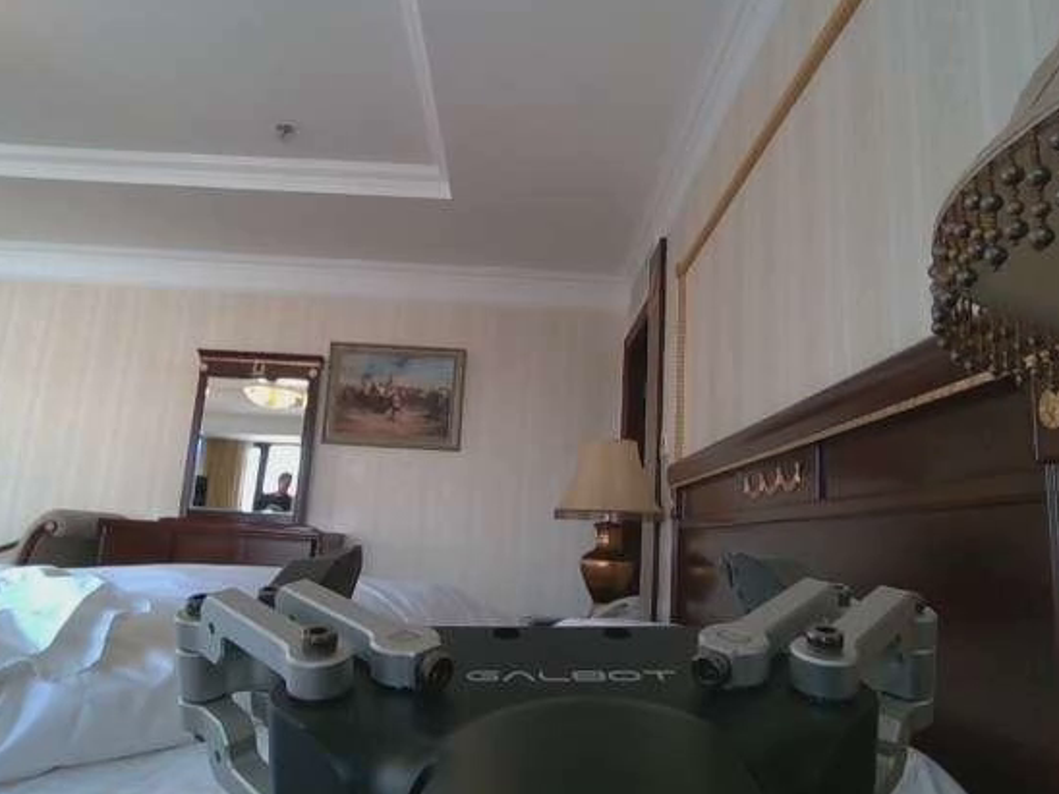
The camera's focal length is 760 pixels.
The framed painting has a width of 0.78 m.
